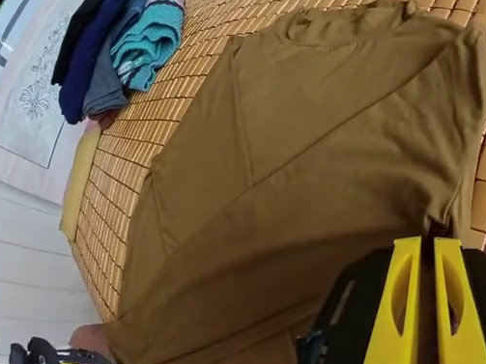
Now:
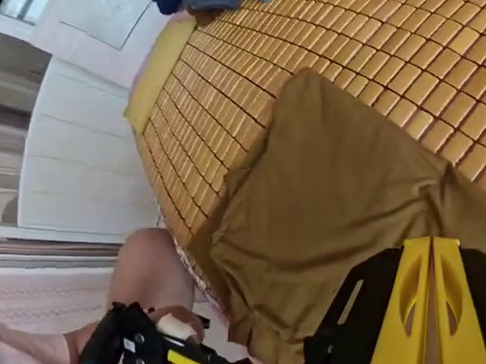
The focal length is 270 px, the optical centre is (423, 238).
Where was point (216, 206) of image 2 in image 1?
[125, 284]
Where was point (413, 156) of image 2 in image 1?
[243, 181]
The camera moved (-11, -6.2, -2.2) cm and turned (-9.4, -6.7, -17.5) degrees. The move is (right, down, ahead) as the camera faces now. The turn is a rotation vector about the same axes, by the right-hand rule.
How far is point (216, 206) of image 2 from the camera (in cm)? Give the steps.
Same point in image 1: (125, 284)
Lens distortion: too large to triangulate
Estimated depth ≈ 31.2 cm
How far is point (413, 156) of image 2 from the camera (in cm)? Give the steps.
Same point in image 1: (243, 181)
Lens distortion: too large to triangulate
Estimated depth ≈ 25.3 cm
